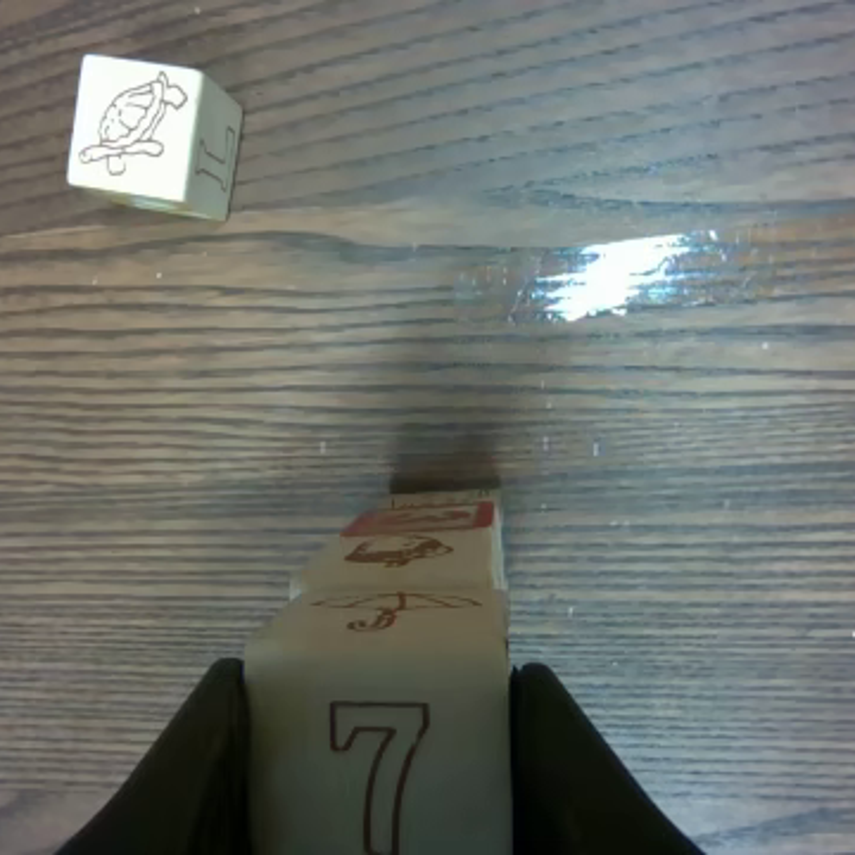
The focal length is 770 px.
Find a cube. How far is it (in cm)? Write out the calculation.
Position in the image: (155, 119)
Edges: (75, 124), (235, 149)
Span in pixels = √((235 − 75)² + (149 − 124)²) = 162 px
Actual span ≈ 3.8 cm
Distance = focal length × actual span / span in pixels = 770 × 3.8 / 162 = 18.1 cm
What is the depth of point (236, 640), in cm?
21.7
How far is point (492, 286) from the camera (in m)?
0.200
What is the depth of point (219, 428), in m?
0.213
